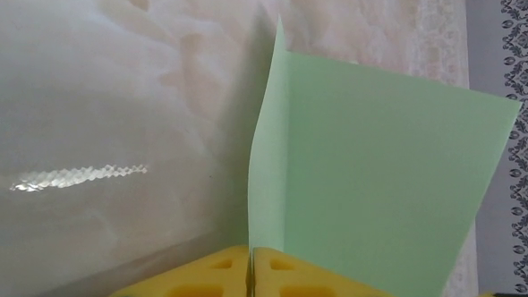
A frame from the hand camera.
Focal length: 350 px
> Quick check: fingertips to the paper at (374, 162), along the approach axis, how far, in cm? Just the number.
3.3
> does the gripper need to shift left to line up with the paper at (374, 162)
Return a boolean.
false
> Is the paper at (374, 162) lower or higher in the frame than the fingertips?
higher
